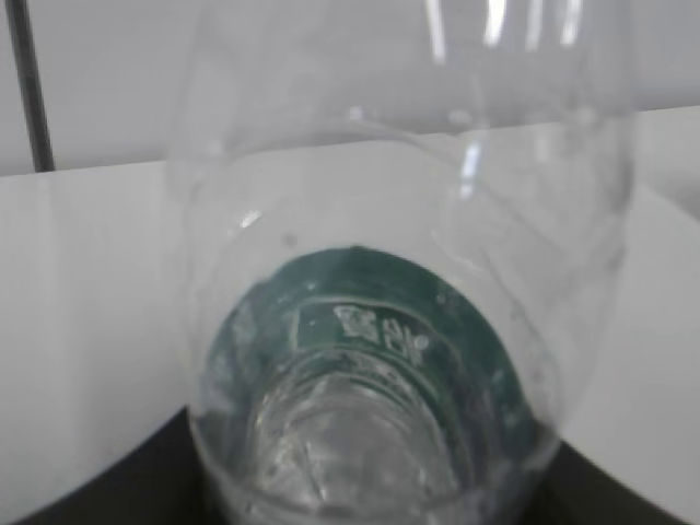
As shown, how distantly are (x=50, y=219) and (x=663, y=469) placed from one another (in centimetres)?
24.3

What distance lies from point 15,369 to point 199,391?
0.054 m

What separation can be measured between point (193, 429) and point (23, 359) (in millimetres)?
109

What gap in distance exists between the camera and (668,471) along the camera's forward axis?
17.5 centimetres

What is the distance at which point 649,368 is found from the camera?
21.3 cm

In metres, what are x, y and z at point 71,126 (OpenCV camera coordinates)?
(-0.131, -0.055, 0.255)

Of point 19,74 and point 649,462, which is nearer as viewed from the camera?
point 649,462

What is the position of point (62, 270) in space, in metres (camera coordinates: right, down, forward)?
(-0.106, 0.010, 0.200)

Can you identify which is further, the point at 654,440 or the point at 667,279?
the point at 667,279

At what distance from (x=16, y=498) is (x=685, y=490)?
0.629 feet

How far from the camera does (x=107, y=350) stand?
6.90 inches

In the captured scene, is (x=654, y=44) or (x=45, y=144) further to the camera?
(x=654, y=44)

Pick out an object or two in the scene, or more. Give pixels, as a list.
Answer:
- water [338, 447]

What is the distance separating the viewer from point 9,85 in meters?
0.232

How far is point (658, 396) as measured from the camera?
20.1 centimetres

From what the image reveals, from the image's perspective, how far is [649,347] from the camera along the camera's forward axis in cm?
22.3

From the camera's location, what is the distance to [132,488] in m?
0.072

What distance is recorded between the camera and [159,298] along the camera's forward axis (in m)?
0.200
